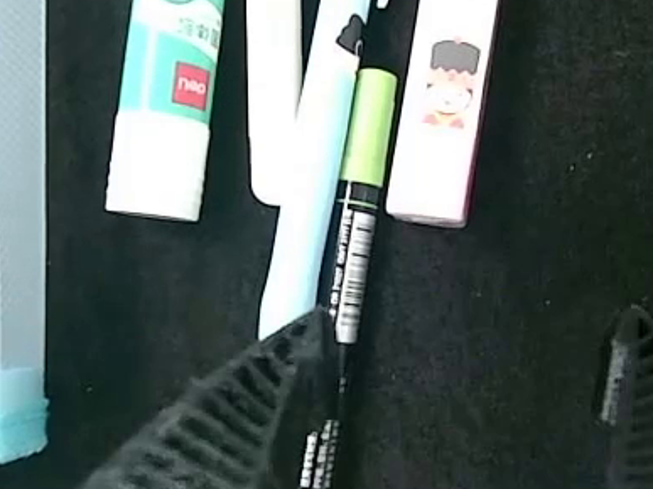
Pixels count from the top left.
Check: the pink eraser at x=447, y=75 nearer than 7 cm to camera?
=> Nope.
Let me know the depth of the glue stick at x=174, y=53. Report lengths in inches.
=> 6.6
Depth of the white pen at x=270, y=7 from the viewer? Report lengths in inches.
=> 6.8
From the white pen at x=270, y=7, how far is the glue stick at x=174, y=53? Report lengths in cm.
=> 2.4
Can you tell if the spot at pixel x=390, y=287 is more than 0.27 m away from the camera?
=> Nope.
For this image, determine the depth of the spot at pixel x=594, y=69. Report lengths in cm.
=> 16.1
